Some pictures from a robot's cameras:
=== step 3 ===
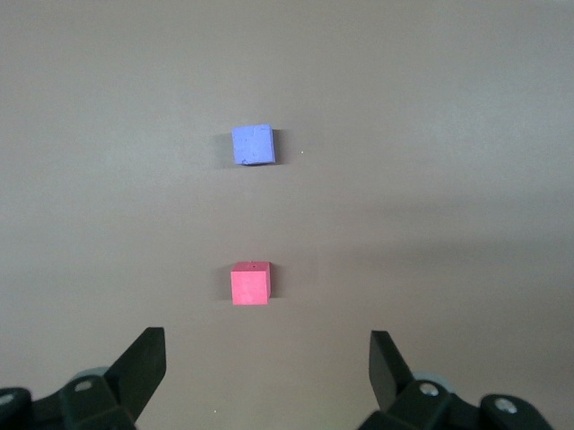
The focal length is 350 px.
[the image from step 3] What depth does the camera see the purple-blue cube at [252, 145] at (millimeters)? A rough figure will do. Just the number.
557
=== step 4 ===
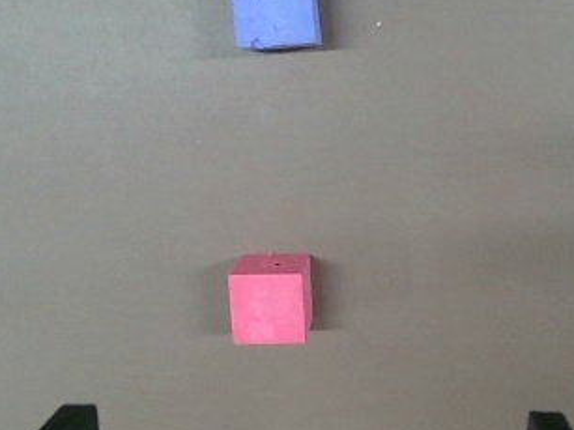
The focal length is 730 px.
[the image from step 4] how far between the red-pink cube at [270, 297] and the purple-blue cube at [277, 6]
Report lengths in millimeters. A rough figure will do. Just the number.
231
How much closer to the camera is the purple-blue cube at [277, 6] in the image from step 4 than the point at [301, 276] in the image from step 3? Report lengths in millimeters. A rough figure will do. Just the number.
100
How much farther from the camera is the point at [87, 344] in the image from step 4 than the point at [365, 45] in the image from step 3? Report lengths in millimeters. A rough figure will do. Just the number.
103
